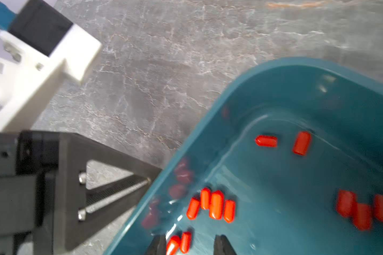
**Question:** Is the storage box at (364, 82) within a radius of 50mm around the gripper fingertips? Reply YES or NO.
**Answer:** NO.

